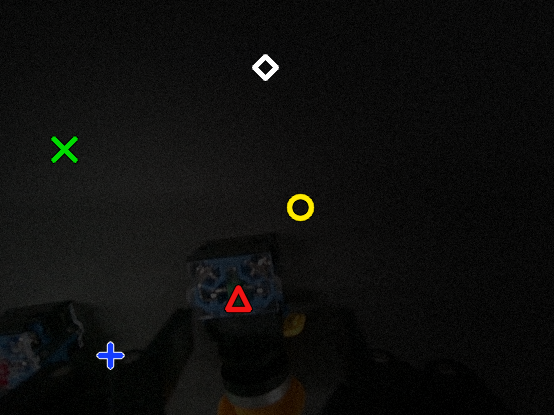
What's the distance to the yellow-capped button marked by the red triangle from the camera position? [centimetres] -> 13.0 cm
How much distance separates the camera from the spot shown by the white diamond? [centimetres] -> 13.9 cm
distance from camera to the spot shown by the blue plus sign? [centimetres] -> 17.2 cm
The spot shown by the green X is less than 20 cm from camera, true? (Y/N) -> Y
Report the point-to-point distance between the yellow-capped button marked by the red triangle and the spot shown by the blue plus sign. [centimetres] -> 9.2 cm
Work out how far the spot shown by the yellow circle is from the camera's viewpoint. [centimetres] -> 15.1 cm
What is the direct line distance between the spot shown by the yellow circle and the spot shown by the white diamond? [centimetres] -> 6.2 cm
